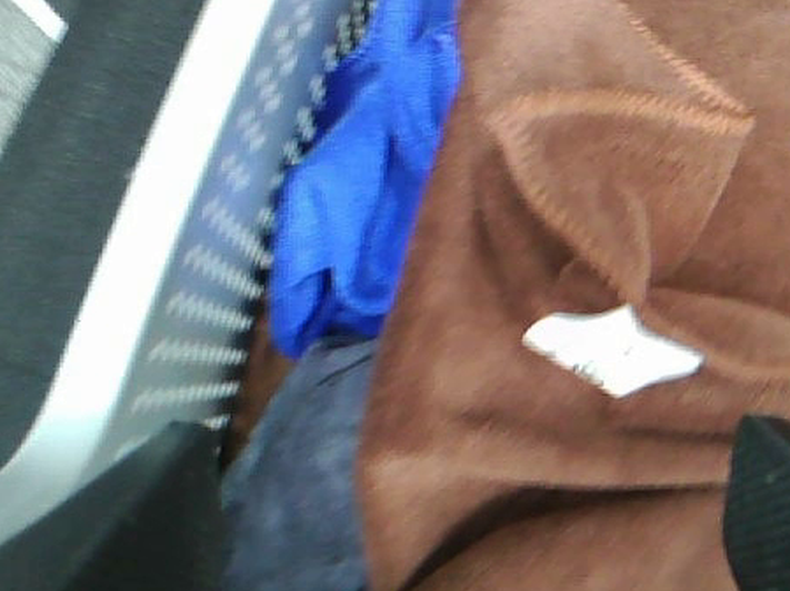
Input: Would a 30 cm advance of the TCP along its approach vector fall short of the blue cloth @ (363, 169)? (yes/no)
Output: no
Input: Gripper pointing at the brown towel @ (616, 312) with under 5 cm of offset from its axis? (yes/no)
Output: yes
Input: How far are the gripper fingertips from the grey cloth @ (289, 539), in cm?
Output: roughly 15.4 cm
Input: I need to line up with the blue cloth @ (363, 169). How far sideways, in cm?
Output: 3.0 cm to the left
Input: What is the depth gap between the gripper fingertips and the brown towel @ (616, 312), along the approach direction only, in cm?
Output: roughly 6.3 cm
